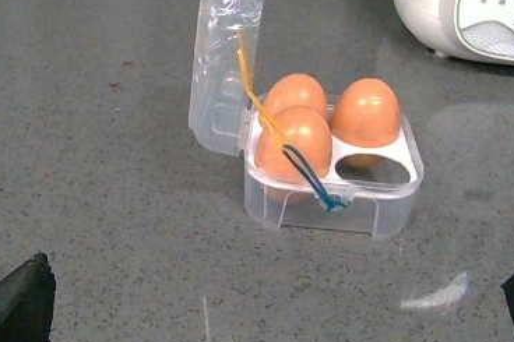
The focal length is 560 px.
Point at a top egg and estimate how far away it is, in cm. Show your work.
Pixel: (366, 110)
Edges: (365, 78), (365, 147)
Span in the image = 147 - 78 = 69 px
Real span ≈ 4.3 cm
Distance from the camera = focal length * real span / span in the image = 560 * 4.3 / 69 = 34.9 cm
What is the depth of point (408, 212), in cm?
31.2
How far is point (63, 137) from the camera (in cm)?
38.9
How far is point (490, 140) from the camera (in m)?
0.416
